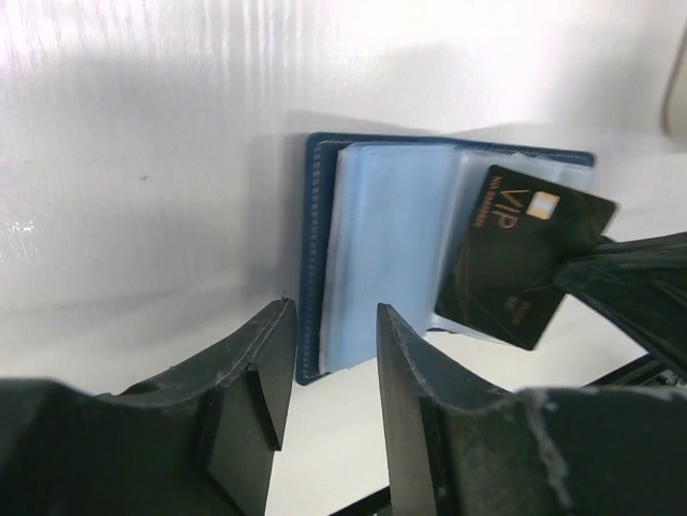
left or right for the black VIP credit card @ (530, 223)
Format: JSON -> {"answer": "right"}
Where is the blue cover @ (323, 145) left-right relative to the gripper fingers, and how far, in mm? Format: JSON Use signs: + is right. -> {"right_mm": -5}
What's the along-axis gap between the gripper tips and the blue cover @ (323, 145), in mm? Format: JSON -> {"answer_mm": 53}
